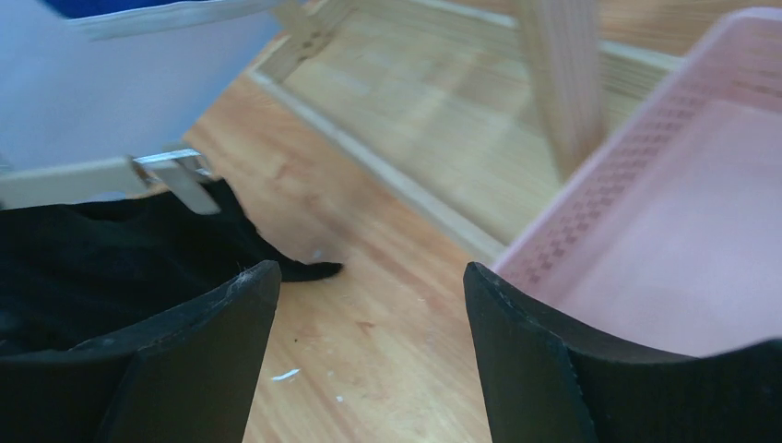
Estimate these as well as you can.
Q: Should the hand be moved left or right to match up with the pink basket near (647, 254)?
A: right
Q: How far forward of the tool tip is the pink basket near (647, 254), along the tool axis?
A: 0.102 m
